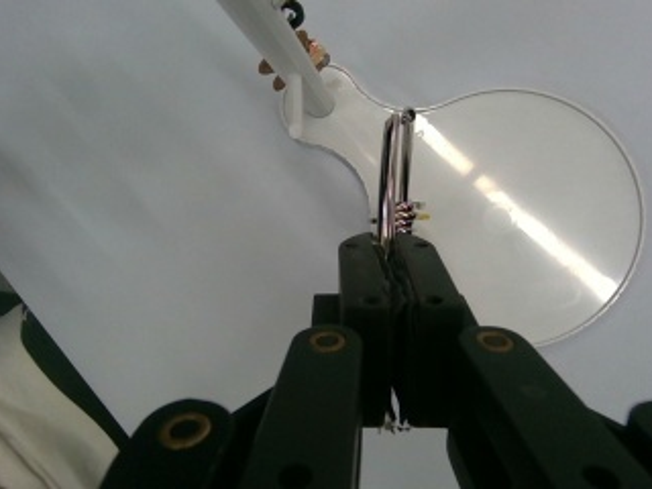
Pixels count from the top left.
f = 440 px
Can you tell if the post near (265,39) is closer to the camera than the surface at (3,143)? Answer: yes
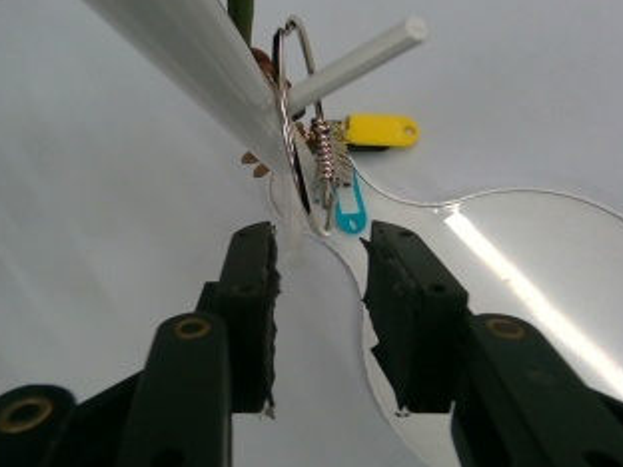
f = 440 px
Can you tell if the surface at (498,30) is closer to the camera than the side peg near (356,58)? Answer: no
